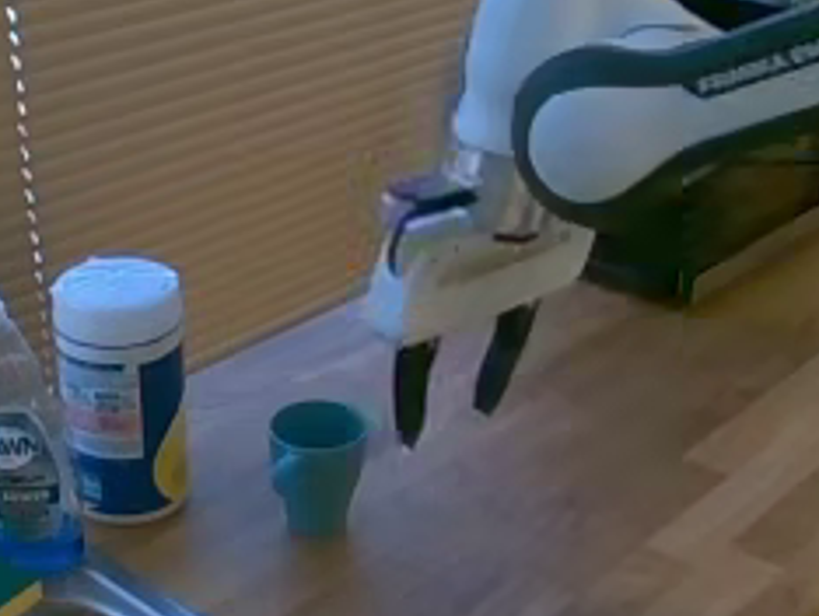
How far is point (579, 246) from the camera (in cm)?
100.4
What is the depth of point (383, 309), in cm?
91.4
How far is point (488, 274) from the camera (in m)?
0.947
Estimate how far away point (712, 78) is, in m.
0.718
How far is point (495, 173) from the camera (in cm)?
89.1
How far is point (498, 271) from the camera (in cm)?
95.3
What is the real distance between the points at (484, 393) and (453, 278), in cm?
15.8
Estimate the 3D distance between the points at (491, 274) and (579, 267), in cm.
10.2
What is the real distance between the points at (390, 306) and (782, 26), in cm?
29.7
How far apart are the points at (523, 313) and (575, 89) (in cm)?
28.0
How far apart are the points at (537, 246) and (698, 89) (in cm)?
25.7
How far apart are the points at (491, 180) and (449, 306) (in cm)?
8.9
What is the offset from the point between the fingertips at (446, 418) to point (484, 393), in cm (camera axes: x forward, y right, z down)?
1.8, 3.2, -1.9
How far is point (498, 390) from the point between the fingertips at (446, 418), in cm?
4.6
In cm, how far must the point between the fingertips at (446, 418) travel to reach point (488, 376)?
4.7
